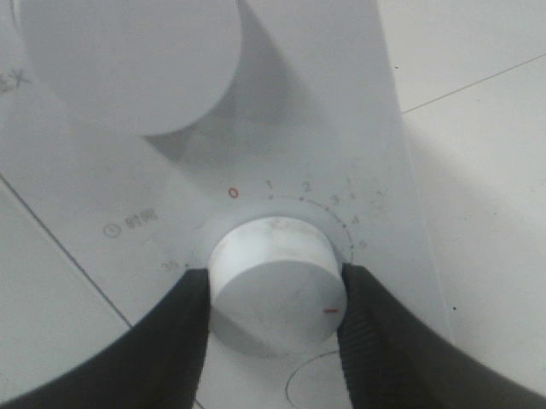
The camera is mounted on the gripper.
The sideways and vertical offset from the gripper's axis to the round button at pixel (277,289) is 0.001 meters to the right and 0.010 meters up.
